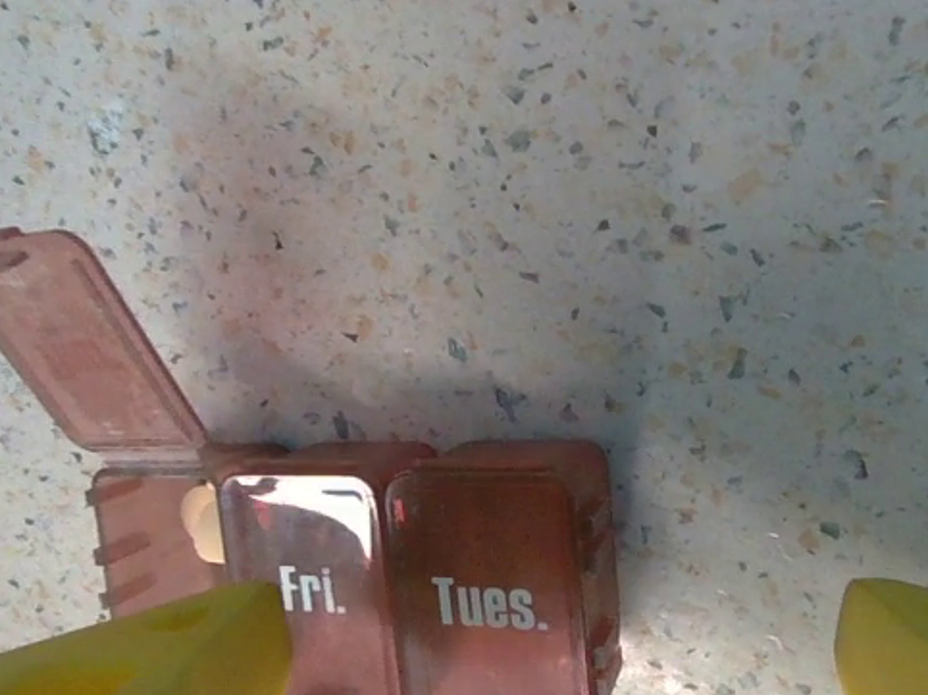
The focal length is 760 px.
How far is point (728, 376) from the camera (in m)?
0.112
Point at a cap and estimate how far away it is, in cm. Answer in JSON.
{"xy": [501, 534], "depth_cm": 10.1}
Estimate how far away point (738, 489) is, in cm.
11.3
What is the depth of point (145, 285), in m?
0.143
